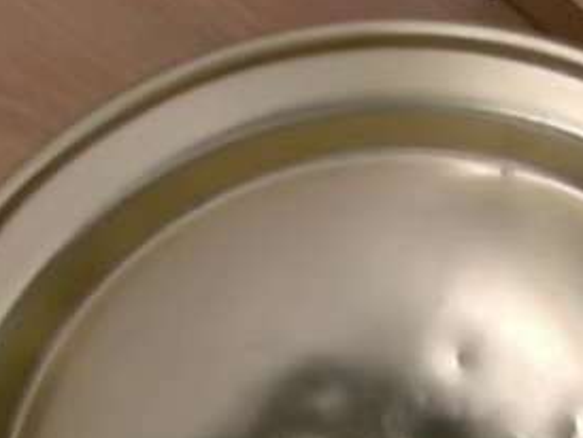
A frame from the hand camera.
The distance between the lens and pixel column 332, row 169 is 130 mm.
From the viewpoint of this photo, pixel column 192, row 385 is 129 mm away.
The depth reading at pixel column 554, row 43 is 121 mm.
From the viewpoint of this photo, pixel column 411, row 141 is 128 mm away.
